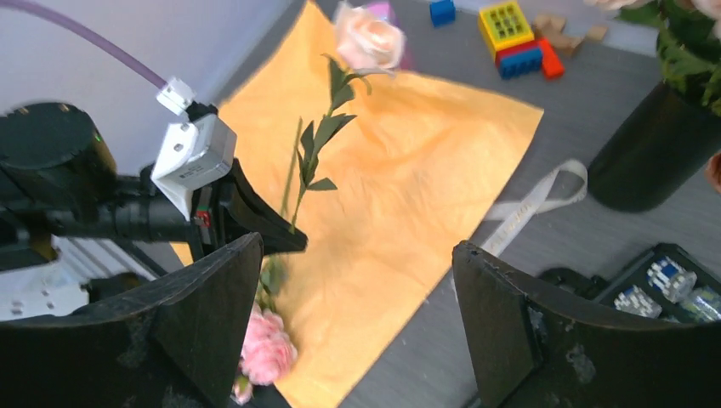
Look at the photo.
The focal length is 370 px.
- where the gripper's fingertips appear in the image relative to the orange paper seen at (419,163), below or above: Below
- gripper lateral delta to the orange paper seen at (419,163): Right by 8.4cm
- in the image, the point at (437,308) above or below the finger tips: Below
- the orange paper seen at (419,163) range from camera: 53.3cm
